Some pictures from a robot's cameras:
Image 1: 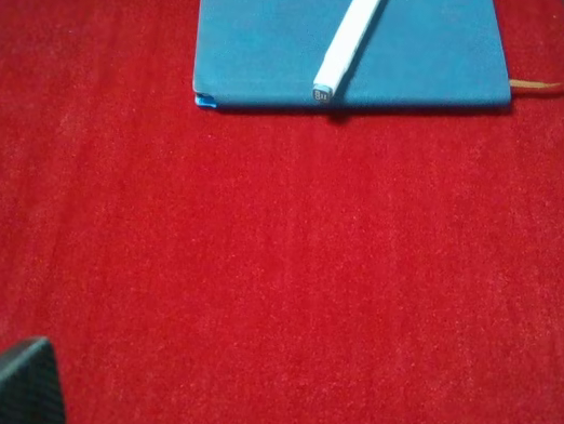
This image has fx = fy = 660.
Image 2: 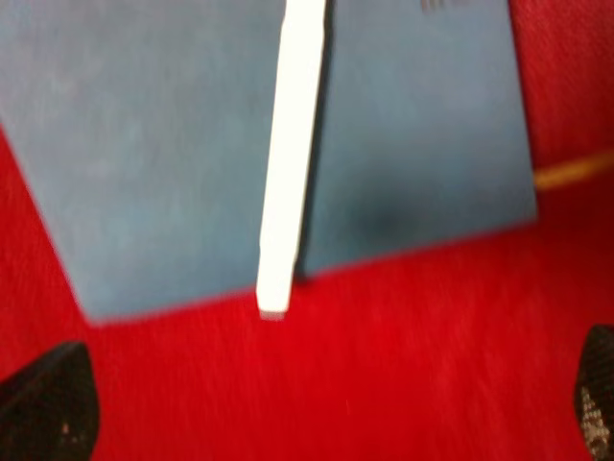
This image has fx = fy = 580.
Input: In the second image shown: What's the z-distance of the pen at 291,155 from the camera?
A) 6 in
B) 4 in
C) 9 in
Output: C) 9 in
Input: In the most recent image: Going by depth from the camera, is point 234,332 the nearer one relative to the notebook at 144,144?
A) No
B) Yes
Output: A) No
